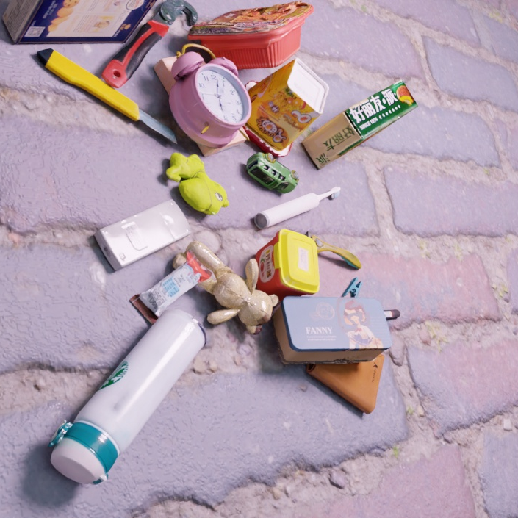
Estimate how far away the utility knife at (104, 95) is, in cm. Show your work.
Edge pixels: (37, 52), (177, 139)
Real span parallel to the image plane ≈ 22.6 cm
Span in pixels = √((177 − 37)² + (139 − 52)²) = 165 px
Focal length ≈ 670 px
Distance = focal length × real span / span in pixels = 670 × 22.6 / 165 = 91.8 cm
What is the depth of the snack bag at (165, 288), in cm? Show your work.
Edge pixels: (139, 313), (200, 263)
Real span parallel to the image plane ≈ 10.1 cm
Span in pixels = √((200 − 139)² + (313 − 263)²) = 79 px
Distance = focal length × real span / span in pixels = 670 × 10.1 / 79 = 85.7 cm
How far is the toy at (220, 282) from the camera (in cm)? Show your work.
Edge pixels: (195, 240), (256, 333)
Real span parallel to the image plane ≈ 15.2 cm
Span in pixels = √((256 − 195)² + (333 − 240)²) = 111 px
Distance = focal length × real span / span in pixels = 670 × 15.2 / 111 = 91.7 cm
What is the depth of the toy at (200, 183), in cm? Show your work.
Edge pixels: (172, 153), (218, 212)
Real span parallel to the image plane ≈ 10.6 cm
Span in pixels = √((218 − 172)² + (212 − 153)²) = 75 px
Distance = focal length × real span / span in pixels = 670 × 10.6 / 75 = 94.7 cm
